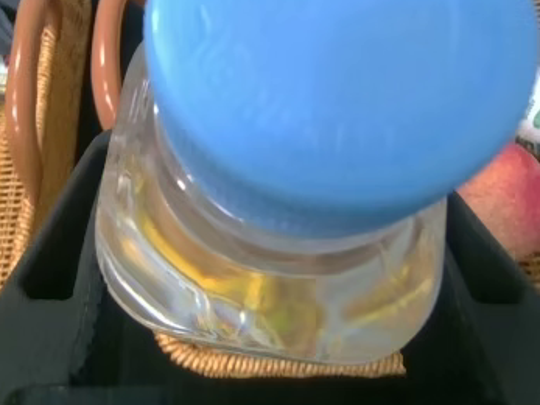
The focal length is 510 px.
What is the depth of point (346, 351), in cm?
8.4
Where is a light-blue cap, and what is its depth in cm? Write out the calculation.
Location: (343, 41)
Endpoints: (148, 59), (539, 59)
Span in pixels = 539 - 148 = 391 px
Real span ≈ 4.7 cm
Depth = focal length · real span / span in pixels = 510 · 4.7 / 391 = 6.1 cm
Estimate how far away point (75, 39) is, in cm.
35.3
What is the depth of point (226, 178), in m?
0.06
